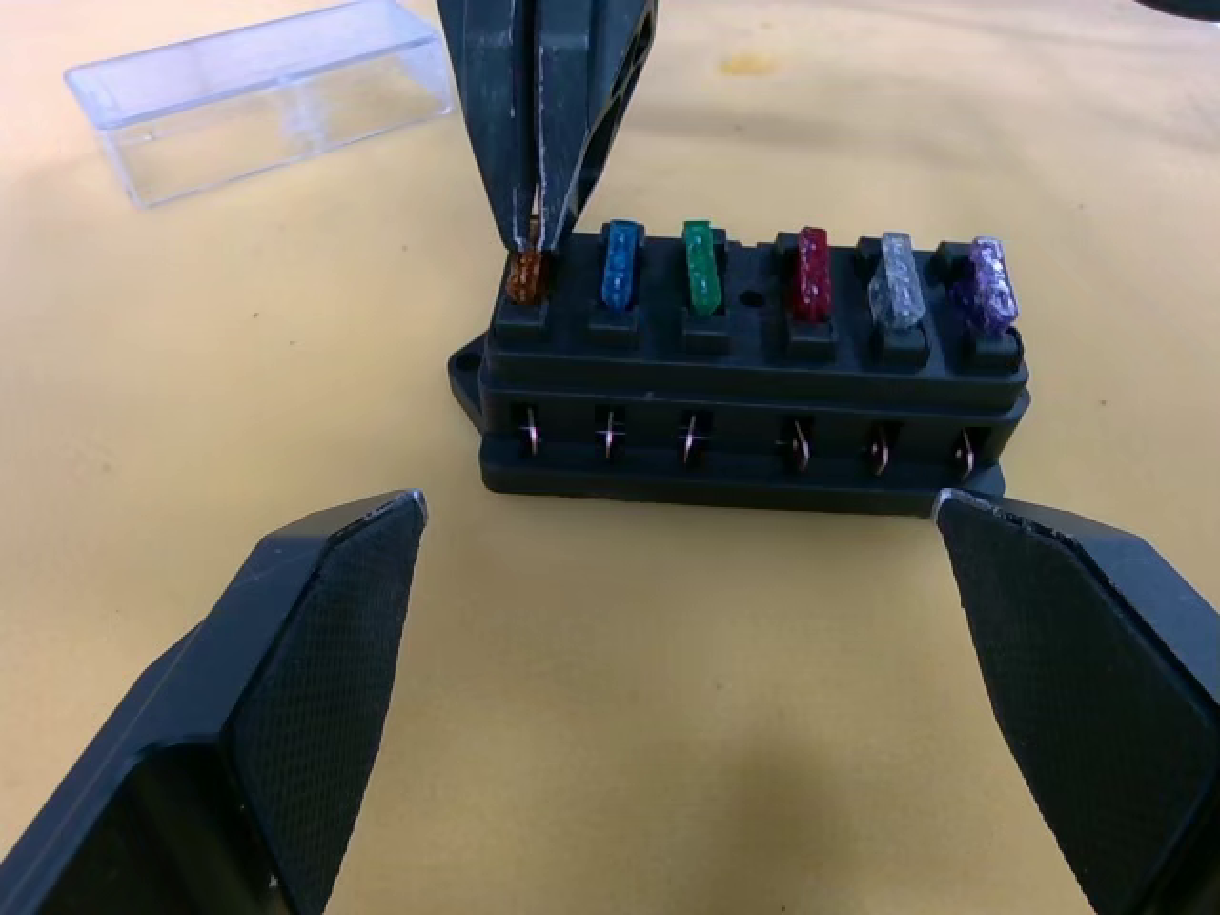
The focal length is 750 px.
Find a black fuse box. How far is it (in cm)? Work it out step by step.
Location: (748, 405)
Endpoints: (452, 356), (1026, 381)
Size in pixels = √((1026 − 452)² + (381 − 356)²) = 575 px
Physical size ≈ 10.6 cm
Distance = focal length × physical size / size in pixels = 750 × 10.6 / 575 = 13.8 cm
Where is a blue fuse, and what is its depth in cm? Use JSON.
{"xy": [624, 233], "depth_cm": 13.4}
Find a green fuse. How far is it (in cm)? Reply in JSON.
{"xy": [696, 233], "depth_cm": 13.2}
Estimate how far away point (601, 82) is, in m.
0.12
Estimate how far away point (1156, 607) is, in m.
0.07
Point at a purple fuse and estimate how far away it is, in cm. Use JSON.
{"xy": [984, 296], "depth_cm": 12.5}
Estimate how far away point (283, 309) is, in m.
0.17
